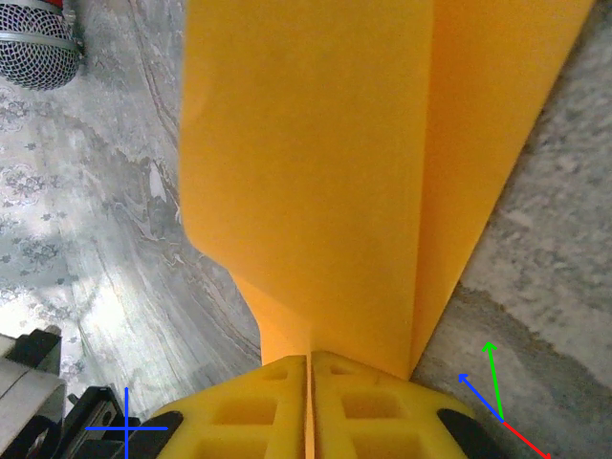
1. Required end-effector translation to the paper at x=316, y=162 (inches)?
Looks like 0.0 in right, 2.0 in up and 0.4 in forward.
